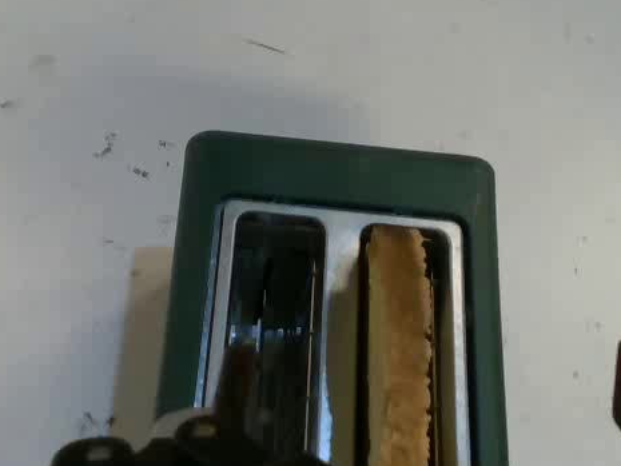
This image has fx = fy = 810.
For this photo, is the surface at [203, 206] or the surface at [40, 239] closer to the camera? The surface at [203, 206]
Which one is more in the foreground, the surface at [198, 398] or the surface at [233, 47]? The surface at [198, 398]
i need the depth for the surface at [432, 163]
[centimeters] 32.3 centimetres
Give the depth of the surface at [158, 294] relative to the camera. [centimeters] 45.2 centimetres
